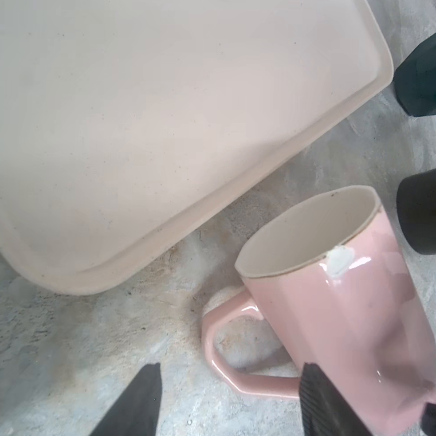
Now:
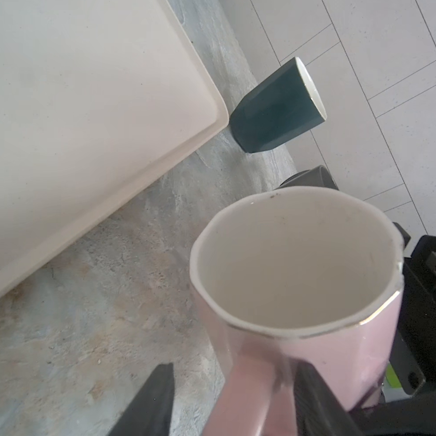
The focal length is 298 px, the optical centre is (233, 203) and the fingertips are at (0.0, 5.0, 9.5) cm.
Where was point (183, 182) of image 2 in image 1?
[327, 153]
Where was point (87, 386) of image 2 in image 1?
[219, 337]
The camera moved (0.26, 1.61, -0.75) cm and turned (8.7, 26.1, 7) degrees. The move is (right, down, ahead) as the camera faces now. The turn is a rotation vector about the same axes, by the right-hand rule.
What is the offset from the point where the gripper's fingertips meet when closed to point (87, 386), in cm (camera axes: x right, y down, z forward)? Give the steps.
Same point in image 1: (219, 337)
Lens distortion: small
With the camera's turn undone = (219, 337) rotated by (-8.7, -26.1, -7) degrees = (86, 430)
Shift in y = 430 - 386 = 44 px
Pixels from centre = 430 - 203 = 227 px
Depth = (focal length * move down - pixels from centre * move ahead) / shift = (298 * 1.61 - 227 * (-0.75)) / 44 = (479.78 - (-170.25)) / 44 = 650.03 / 44 = 14.8 cm
Right of the camera ~ -7.3 cm
Down from the camera ~ 8.5 cm
Offset = (right, down, depth) - fingertips = (-7.3, 8.5, 14.8) - (0.0, 5.0, 9.5) = (-7.3, 3.5, 5.3) cm
Between the fingers? no
